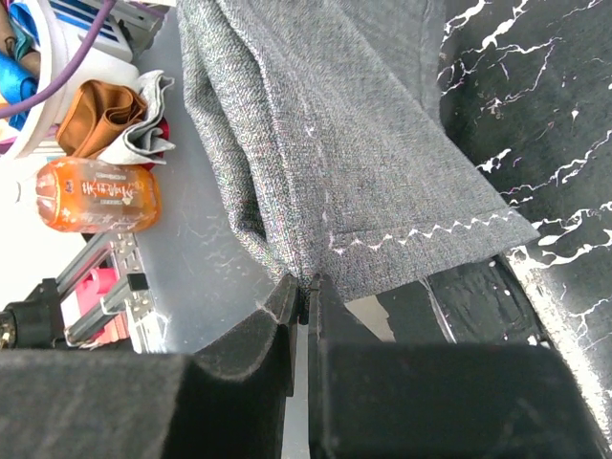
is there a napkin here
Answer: Yes.
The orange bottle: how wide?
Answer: Roughly 4.0 inches.
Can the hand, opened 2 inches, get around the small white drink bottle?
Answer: No small white drink bottle visible.
